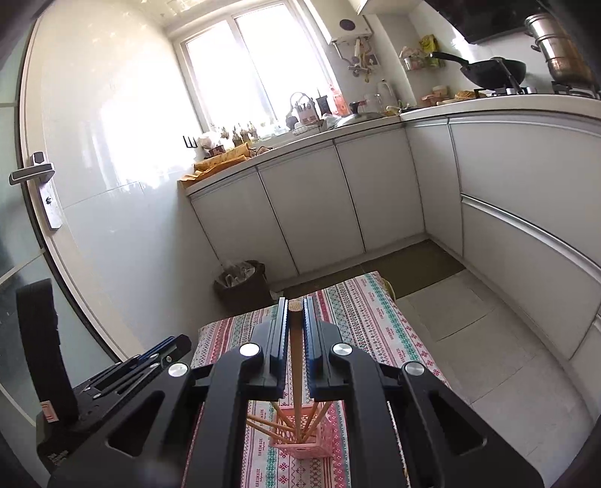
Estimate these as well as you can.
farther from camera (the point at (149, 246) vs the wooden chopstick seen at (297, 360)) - the point at (149, 246)
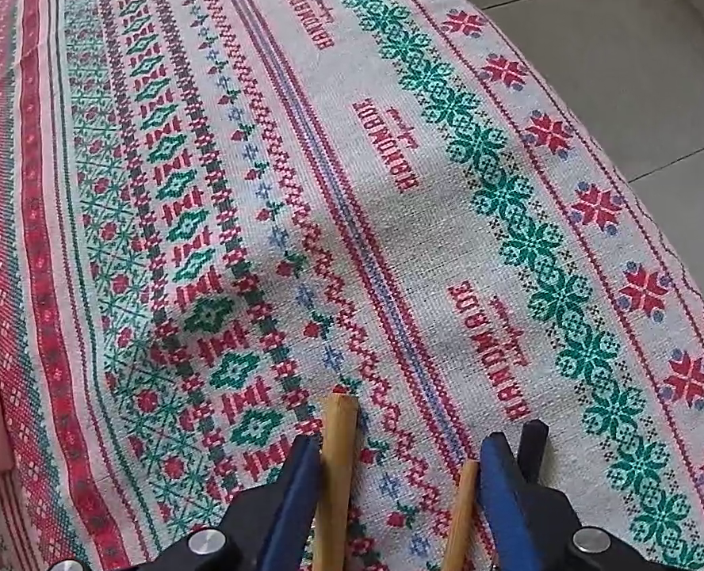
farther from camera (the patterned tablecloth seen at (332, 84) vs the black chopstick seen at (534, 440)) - the patterned tablecloth
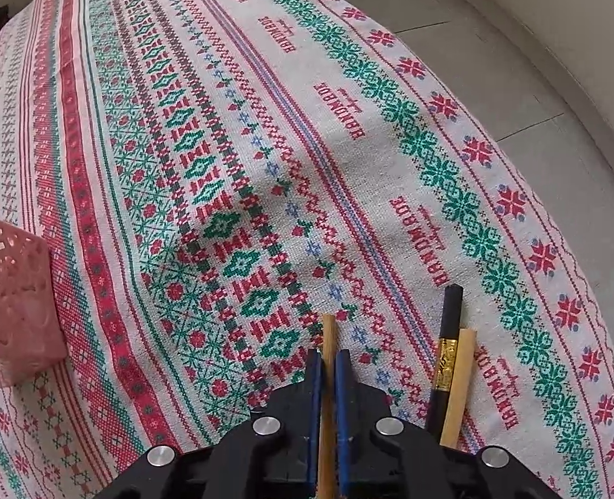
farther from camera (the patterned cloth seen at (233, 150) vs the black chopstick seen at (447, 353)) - the patterned cloth
